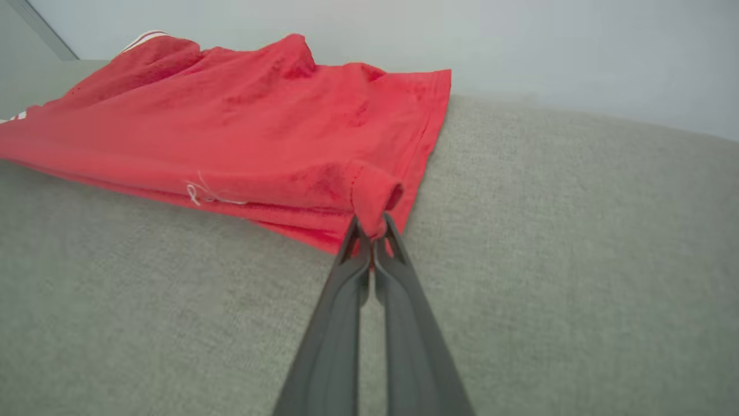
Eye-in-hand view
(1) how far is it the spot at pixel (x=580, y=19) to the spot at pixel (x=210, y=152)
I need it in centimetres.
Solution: roughly 44 centimetres
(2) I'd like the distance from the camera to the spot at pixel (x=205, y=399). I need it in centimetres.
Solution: roughly 14 centimetres
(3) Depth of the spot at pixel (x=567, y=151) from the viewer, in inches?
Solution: roughly 9 inches
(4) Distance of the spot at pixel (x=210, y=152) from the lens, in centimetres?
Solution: roughly 24 centimetres
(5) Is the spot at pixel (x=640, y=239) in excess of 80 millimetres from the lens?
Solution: yes
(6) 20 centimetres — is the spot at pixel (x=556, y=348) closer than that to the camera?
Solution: yes
